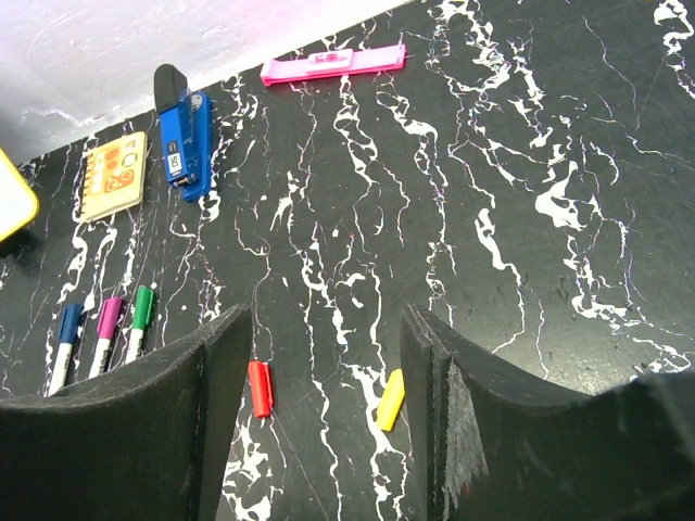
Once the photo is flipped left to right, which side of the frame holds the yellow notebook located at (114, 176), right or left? right
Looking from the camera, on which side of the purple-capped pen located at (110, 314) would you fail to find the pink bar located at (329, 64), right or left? left
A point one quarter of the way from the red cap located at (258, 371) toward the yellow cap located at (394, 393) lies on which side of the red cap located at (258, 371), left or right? right
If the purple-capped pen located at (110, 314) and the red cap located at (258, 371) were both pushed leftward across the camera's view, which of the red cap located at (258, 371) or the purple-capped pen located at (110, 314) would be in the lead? the purple-capped pen
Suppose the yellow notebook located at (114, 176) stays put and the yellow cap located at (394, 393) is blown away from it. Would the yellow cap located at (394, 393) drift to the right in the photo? yes
